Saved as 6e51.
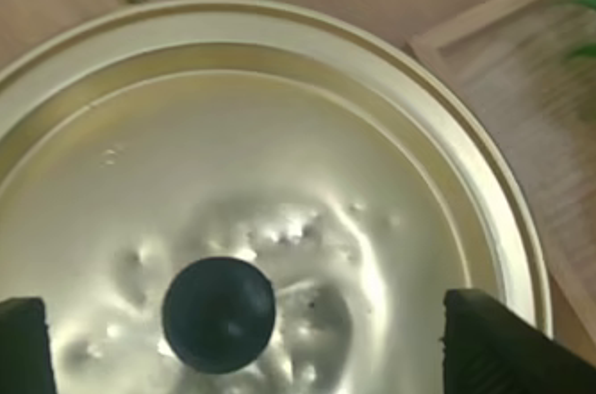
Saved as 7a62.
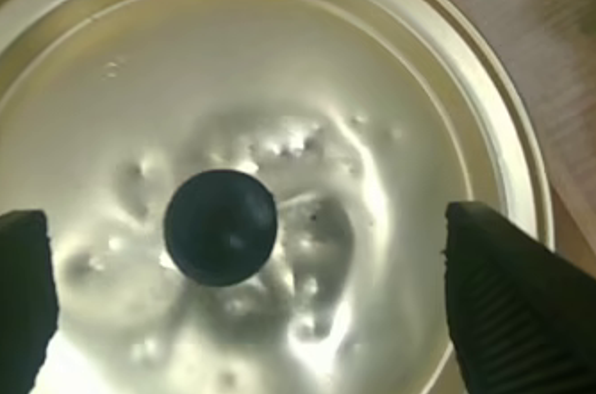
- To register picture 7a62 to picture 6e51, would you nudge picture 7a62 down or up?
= down
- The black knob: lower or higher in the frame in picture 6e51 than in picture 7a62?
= lower
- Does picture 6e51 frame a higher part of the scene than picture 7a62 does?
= yes
